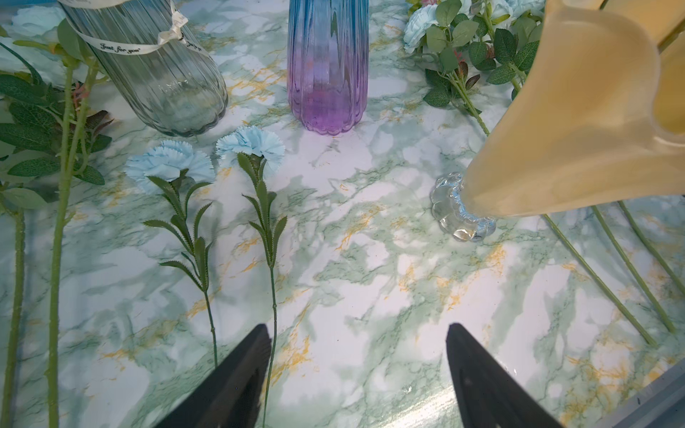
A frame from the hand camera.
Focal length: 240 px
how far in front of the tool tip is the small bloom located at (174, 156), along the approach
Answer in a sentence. The forward distance from the fingertips along the tool axis to the small bloom located at (174, 156) is 17.4 centimeters.
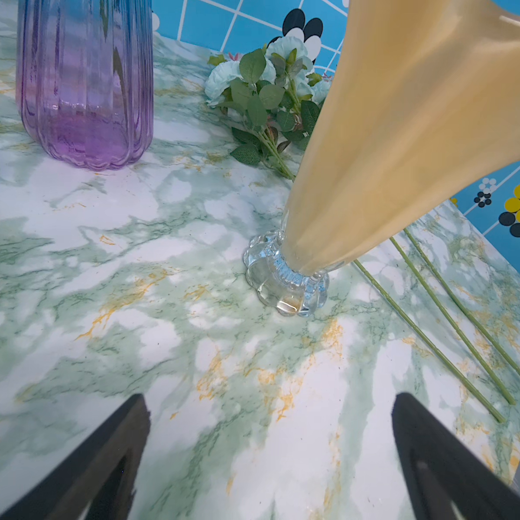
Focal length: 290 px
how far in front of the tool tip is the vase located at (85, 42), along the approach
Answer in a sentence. The forward distance from the fingertips along the tool axis to the vase located at (85, 42) is 19.2 centimeters.
